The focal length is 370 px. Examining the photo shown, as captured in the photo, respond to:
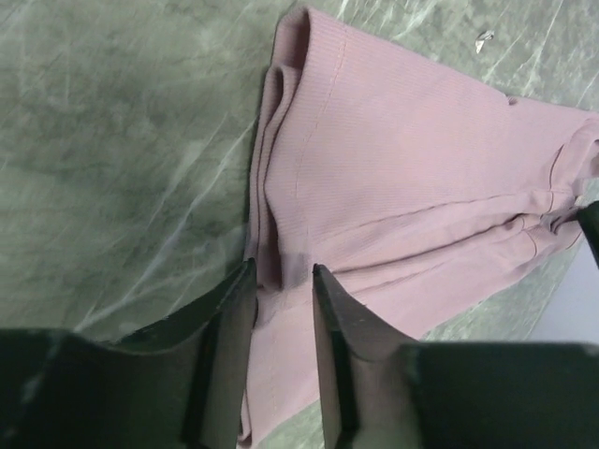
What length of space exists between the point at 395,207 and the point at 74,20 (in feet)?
0.549

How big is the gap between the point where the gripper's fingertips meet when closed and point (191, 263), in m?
0.038

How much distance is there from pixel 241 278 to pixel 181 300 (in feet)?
0.157

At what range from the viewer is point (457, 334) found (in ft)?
1.303

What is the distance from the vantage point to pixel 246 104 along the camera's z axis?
0.139 m

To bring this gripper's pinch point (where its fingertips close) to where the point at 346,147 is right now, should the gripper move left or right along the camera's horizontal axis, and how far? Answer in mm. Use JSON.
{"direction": "right", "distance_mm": 29}

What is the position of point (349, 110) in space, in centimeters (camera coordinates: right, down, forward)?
(2.3, -5.1, 16.2)

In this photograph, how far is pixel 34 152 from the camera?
0.103 meters

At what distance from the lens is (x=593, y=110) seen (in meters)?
0.401

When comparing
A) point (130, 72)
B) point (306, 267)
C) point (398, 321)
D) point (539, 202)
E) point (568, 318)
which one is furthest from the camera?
point (568, 318)

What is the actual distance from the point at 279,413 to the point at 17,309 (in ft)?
0.482

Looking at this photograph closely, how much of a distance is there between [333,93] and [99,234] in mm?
103

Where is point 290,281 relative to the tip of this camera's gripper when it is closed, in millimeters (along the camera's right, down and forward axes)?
(2, 7, 17)

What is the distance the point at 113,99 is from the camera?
0.362 feet

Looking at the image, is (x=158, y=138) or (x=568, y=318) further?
(x=568, y=318)

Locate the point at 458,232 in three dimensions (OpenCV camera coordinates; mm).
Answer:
(123, 4, 280)

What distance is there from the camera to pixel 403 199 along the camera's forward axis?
21.3 centimetres

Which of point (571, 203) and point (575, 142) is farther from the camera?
point (571, 203)

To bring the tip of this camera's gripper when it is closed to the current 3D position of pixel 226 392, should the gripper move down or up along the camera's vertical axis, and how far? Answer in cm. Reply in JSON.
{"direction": "down", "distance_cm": 2.3}

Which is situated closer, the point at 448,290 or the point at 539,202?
the point at 448,290

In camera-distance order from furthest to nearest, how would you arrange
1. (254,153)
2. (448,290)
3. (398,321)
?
(448,290)
(398,321)
(254,153)

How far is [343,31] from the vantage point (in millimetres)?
138

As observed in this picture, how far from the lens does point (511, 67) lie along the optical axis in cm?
25.3

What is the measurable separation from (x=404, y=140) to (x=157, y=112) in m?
0.129

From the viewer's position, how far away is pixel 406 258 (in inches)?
9.49

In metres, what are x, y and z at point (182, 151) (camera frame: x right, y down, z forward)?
(-0.041, -0.027, 0.130)

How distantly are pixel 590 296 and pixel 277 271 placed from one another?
71.3 cm
